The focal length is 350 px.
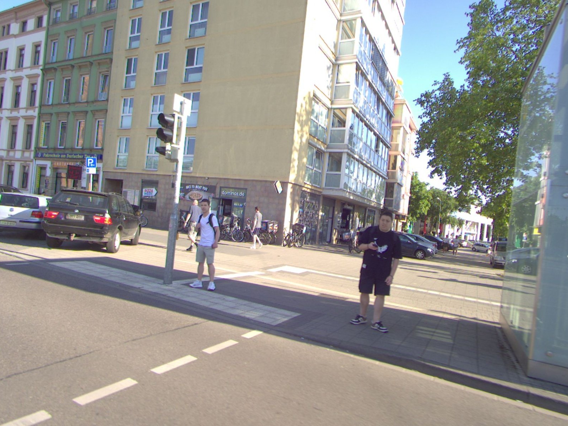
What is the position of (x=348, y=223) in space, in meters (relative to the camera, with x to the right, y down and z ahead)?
(5.28, 0.80, 28.18)

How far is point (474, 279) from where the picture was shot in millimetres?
12478

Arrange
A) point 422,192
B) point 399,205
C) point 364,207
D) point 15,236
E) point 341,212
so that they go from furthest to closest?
1. point 422,192
2. point 399,205
3. point 364,207
4. point 341,212
5. point 15,236

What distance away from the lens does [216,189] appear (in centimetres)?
2080

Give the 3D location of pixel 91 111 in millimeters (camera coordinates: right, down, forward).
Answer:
(-14497, -7353, 27037)

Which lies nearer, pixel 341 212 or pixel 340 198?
pixel 340 198

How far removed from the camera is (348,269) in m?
12.3

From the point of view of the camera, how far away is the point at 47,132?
101 ft

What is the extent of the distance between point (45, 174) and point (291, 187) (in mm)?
22772

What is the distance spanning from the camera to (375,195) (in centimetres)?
2863

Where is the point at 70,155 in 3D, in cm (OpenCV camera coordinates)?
(-1653, -427, 2782)

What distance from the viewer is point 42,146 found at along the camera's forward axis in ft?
99.8

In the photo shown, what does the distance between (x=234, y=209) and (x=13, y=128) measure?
86.0ft

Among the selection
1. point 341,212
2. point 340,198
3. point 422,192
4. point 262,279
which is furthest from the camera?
point 422,192

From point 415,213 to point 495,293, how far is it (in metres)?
50.6

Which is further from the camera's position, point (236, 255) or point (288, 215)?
point (288, 215)

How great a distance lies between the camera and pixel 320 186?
22325mm

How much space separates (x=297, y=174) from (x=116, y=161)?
46.5 feet

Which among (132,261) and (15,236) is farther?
(15,236)

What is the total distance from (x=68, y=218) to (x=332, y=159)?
52.4ft

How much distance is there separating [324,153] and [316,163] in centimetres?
83

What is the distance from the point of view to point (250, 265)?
11300mm

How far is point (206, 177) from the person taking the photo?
2111 centimetres
